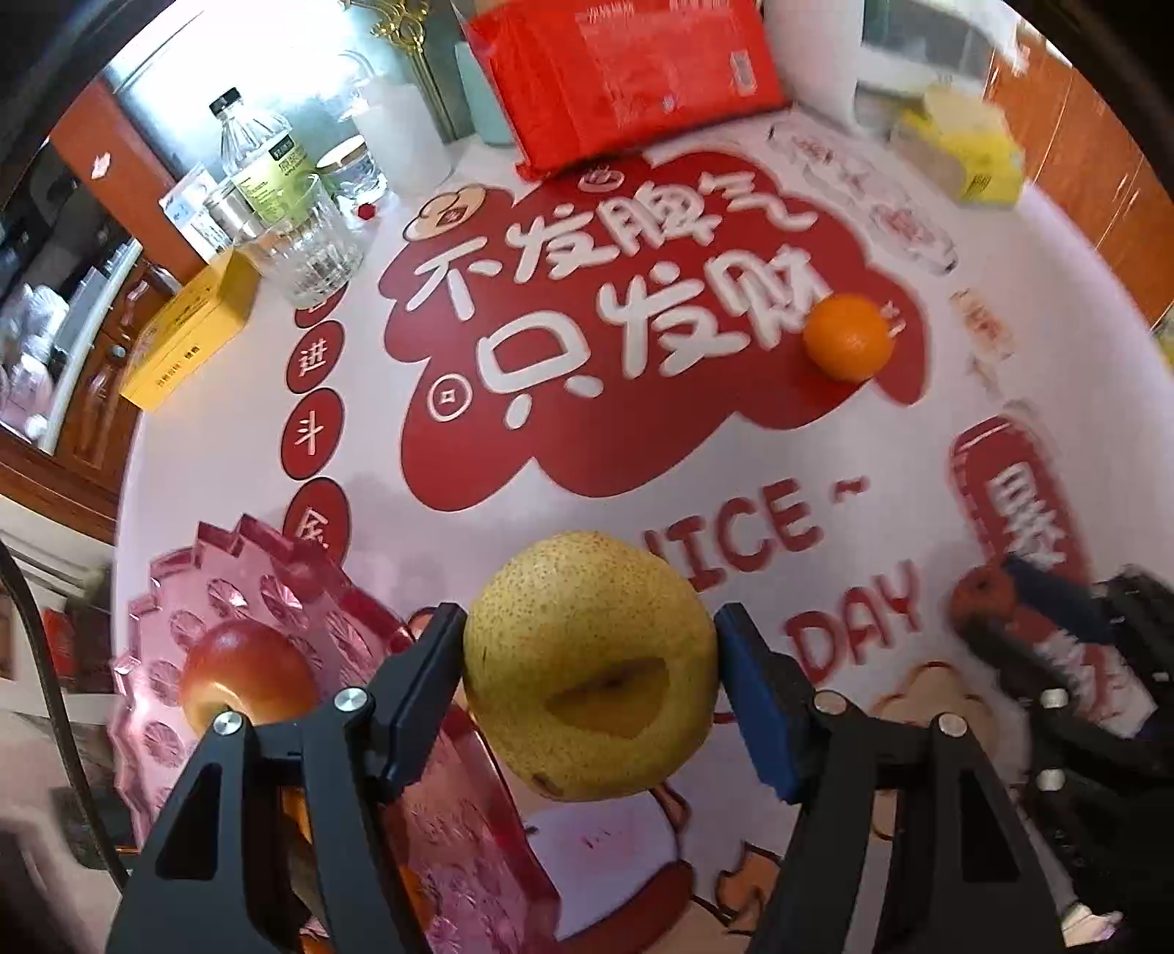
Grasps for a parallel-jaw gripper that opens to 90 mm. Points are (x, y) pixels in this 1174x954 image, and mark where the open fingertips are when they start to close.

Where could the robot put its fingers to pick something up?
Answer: [[786, 320], [897, 388]]

